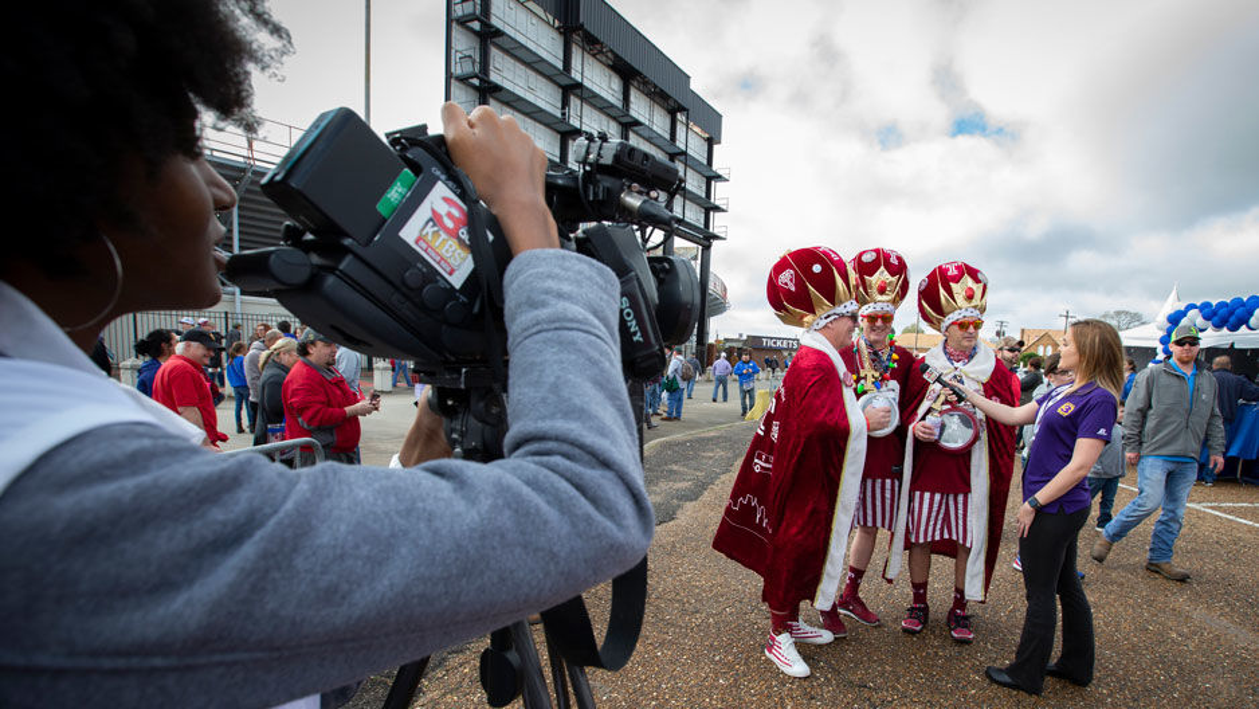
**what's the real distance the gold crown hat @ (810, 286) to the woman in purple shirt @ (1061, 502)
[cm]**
142.6 centimetres

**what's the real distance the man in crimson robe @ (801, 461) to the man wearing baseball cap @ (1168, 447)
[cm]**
320.3 centimetres

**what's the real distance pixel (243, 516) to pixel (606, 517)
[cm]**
48.5 centimetres

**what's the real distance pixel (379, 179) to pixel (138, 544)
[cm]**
70.7 centimetres

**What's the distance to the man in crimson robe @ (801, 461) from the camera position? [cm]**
302.2 centimetres

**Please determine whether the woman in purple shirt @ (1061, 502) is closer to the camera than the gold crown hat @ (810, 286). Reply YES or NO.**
YES

